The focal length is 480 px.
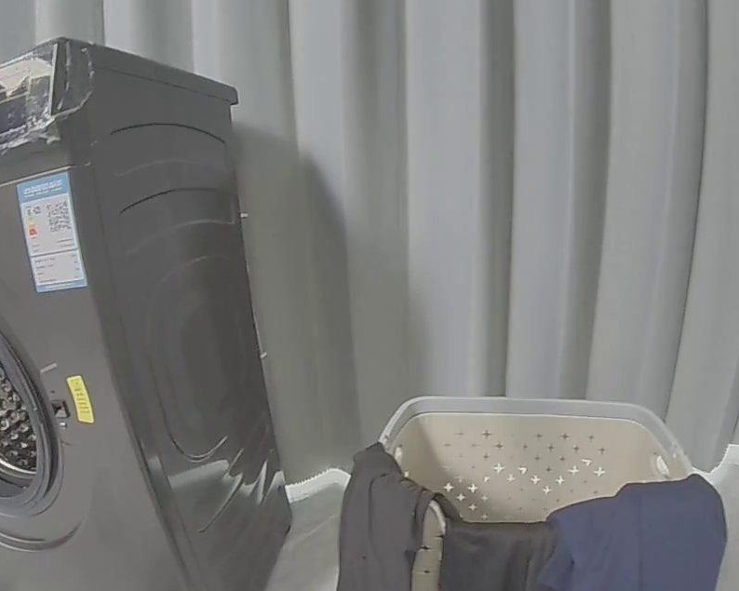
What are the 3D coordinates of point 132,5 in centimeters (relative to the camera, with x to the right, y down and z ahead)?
(-47.3, -58.3, 87.4)

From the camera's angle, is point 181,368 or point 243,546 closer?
point 181,368

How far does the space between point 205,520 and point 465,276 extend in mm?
628

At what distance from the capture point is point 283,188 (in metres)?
0.970

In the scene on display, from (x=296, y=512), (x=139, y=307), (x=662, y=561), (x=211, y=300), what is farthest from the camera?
(x=296, y=512)

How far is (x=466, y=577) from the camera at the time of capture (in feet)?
1.497

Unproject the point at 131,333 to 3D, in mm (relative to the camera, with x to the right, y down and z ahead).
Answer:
(-260, 35, 511)

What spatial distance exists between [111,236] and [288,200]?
0.519m

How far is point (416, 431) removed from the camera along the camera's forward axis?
69.9 cm

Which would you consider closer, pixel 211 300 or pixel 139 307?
pixel 139 307

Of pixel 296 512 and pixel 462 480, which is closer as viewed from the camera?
pixel 462 480

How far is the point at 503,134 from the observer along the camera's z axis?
899 millimetres

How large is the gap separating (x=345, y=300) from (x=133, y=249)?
50.0 cm

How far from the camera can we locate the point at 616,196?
90.8 cm

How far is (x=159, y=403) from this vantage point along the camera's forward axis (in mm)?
549

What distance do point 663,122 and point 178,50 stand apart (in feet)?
3.132

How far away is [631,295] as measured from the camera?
3.004 feet

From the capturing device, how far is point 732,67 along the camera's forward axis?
0.780 metres

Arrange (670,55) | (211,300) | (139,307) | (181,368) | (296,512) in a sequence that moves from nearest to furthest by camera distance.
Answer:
1. (139,307)
2. (181,368)
3. (211,300)
4. (670,55)
5. (296,512)

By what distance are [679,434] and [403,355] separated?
2.270 feet

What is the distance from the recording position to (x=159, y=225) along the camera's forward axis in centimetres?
57.7

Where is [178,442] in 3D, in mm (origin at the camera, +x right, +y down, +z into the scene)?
(-244, 176, 575)

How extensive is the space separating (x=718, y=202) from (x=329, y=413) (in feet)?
3.172
